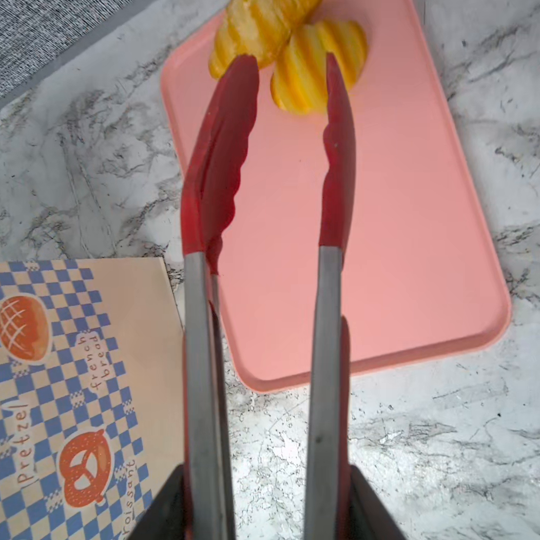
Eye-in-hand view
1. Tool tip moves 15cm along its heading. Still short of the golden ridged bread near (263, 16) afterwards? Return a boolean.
True
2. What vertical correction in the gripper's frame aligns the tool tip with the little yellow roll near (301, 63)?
Up by 11.6cm
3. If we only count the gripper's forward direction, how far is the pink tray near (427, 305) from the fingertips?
20.2cm
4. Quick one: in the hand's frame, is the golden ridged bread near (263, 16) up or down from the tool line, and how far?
Up by 15.4cm
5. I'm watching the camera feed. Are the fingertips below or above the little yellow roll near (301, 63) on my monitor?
Below
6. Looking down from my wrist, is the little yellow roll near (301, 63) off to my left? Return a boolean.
False
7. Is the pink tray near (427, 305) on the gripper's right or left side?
Right
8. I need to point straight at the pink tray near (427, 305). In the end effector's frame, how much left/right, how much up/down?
Right by 14.4cm / down by 6.2cm
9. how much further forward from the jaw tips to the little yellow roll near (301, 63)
28.2cm
